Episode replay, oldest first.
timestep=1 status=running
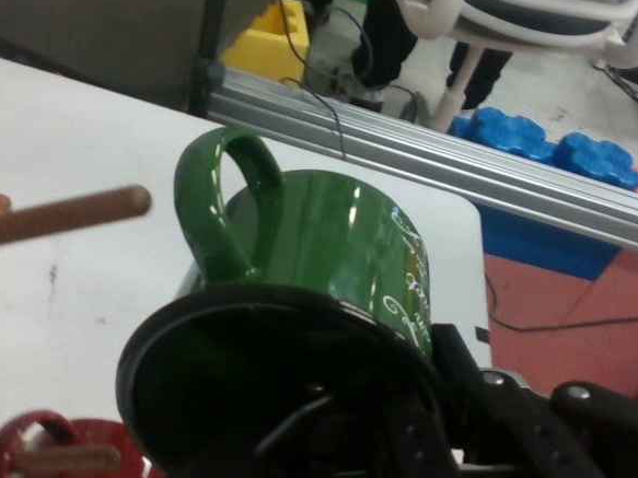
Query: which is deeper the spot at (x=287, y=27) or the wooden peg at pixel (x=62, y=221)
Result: The spot at (x=287, y=27).
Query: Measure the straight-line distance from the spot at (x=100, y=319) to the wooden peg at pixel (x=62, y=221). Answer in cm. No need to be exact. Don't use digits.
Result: Thirty-seven centimetres.
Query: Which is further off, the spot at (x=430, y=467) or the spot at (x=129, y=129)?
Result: The spot at (x=129, y=129).
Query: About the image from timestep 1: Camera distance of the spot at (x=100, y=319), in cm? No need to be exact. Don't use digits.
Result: Fifty-two centimetres.
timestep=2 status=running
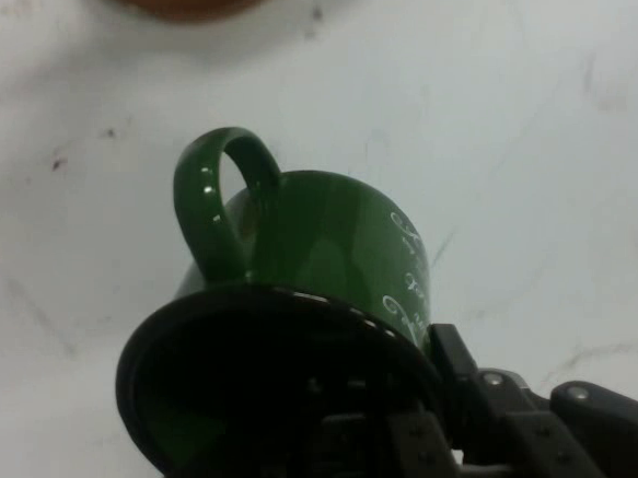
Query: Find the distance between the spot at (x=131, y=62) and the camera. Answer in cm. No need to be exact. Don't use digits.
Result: Thirty-six centimetres.
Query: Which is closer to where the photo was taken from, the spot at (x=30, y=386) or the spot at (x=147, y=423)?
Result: The spot at (x=147, y=423).
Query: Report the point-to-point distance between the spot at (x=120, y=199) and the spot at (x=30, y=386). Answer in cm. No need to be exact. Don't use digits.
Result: Eleven centimetres.
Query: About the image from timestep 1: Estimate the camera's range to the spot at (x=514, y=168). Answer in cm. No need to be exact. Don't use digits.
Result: Ninety-seven centimetres.
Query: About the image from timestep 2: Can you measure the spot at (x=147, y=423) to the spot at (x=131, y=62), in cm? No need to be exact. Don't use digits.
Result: Twenty-six centimetres.
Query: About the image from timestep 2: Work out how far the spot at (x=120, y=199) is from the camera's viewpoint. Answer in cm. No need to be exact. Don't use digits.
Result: Thirty-five centimetres.
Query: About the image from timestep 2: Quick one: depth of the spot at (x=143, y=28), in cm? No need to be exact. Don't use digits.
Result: Thirty-six centimetres.
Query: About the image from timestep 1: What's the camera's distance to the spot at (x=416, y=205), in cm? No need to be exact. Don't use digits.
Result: Seventy-four centimetres.
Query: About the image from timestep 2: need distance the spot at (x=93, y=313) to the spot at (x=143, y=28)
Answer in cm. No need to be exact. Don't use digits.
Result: Sixteen centimetres.
